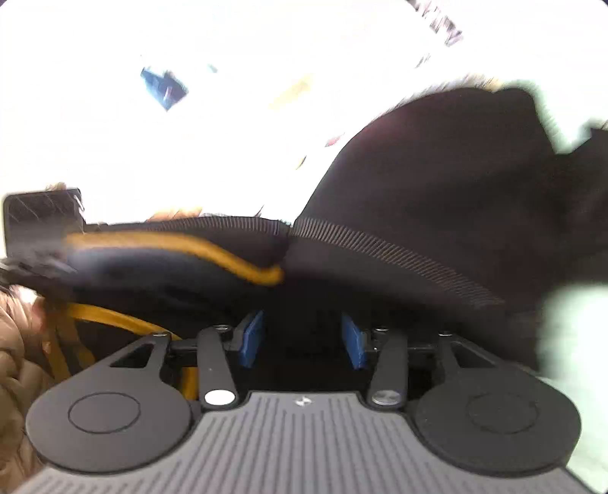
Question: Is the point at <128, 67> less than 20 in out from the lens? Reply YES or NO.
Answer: NO

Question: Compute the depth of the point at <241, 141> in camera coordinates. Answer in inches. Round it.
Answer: 70 in

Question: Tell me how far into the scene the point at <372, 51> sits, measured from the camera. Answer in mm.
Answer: 2121 mm

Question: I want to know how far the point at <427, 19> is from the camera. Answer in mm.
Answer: 1525 mm

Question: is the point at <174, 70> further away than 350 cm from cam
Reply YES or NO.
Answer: NO

